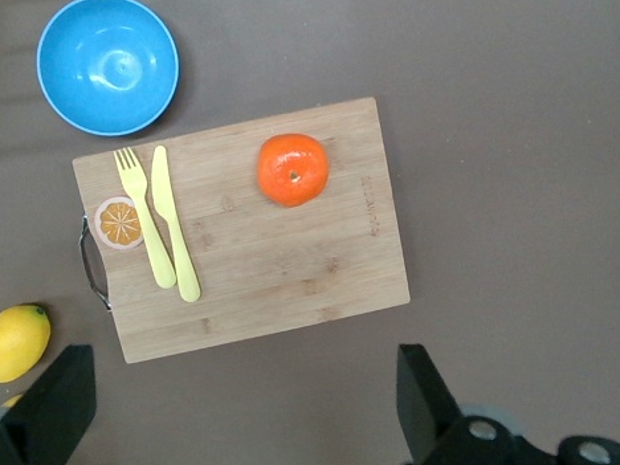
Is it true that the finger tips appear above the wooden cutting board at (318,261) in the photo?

No

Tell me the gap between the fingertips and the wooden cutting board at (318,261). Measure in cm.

41.2cm

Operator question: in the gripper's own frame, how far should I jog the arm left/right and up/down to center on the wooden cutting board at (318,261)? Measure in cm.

Right: 5.2cm, down: 8.3cm

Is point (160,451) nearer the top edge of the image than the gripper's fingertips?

No

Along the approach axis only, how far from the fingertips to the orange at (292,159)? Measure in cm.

34.0cm

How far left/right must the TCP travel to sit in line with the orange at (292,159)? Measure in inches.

Right: 0.8in

